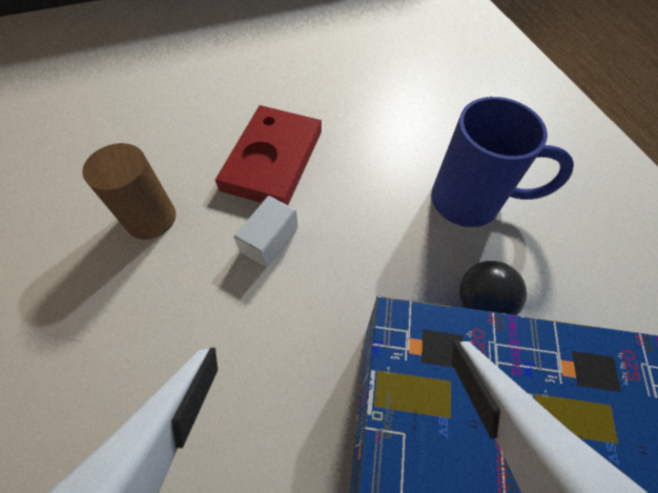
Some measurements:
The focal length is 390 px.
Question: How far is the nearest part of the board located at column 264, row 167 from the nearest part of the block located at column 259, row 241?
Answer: 8 millimetres.

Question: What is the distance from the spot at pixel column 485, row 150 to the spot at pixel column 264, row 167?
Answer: 203 millimetres.

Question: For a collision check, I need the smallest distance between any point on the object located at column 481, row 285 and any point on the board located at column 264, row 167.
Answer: 167 millimetres.

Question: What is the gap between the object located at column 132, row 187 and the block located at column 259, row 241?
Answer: 69 millimetres.

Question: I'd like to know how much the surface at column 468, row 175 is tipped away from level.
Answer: 90 deg.

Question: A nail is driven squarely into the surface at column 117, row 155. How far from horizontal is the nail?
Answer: 90 deg.

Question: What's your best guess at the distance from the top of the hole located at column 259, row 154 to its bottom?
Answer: 8 millimetres.

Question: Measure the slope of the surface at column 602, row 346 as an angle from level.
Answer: 0 deg.

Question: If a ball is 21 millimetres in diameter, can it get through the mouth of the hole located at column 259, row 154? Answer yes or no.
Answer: Yes.

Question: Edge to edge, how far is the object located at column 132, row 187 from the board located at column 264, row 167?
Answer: 43 millimetres.

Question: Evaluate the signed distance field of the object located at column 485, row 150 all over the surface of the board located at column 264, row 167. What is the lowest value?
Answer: 127 millimetres.

